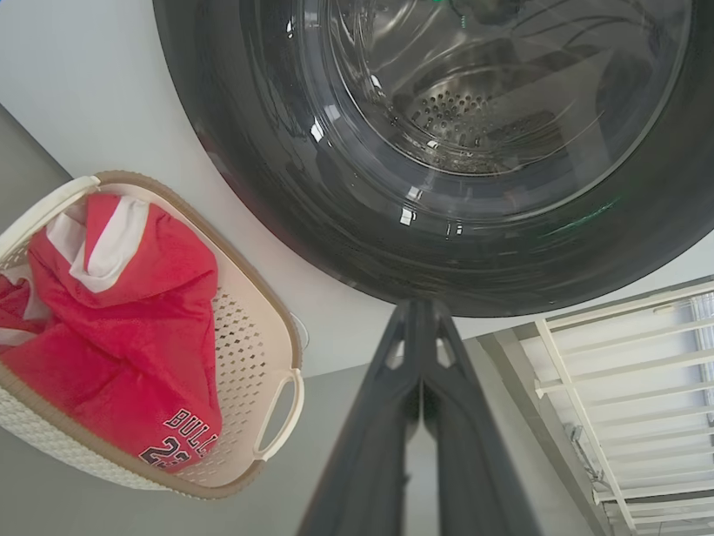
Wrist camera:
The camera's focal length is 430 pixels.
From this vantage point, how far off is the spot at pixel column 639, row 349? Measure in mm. around 1631 mm
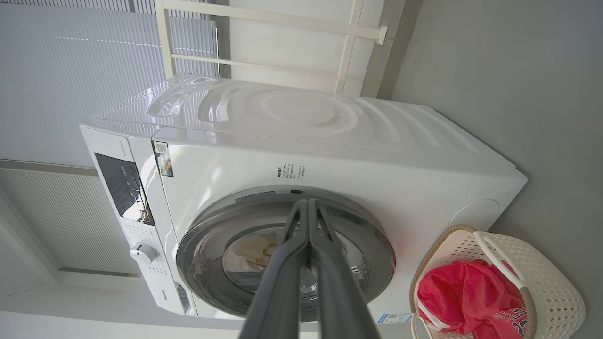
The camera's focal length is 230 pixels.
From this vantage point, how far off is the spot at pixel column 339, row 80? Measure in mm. around 1296 mm
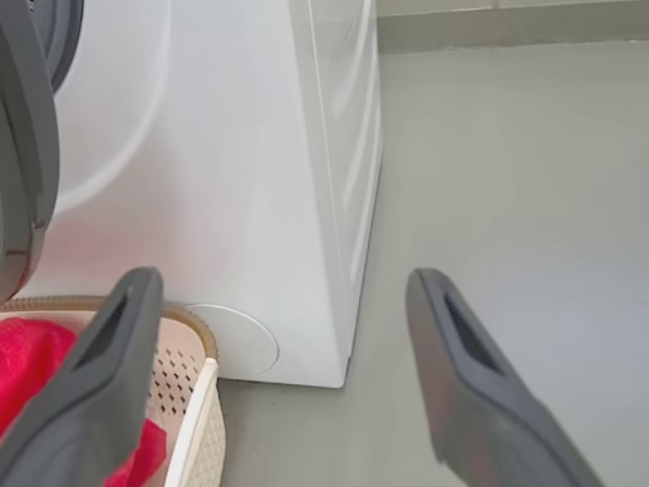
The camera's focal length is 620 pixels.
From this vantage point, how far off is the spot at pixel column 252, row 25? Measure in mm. around 375 mm
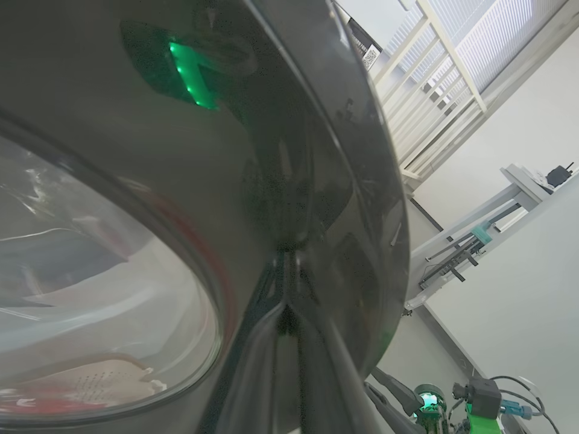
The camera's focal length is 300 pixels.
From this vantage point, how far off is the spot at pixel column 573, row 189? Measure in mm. around 1080 mm
